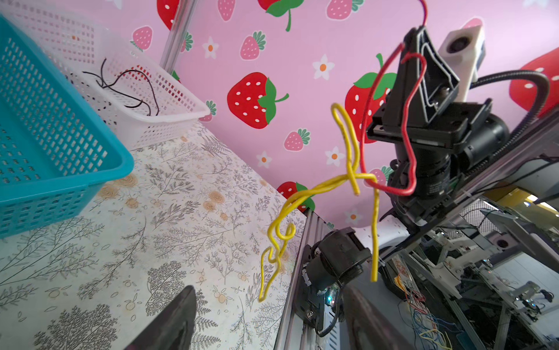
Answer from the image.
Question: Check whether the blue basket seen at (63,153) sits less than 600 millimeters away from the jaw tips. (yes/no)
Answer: yes

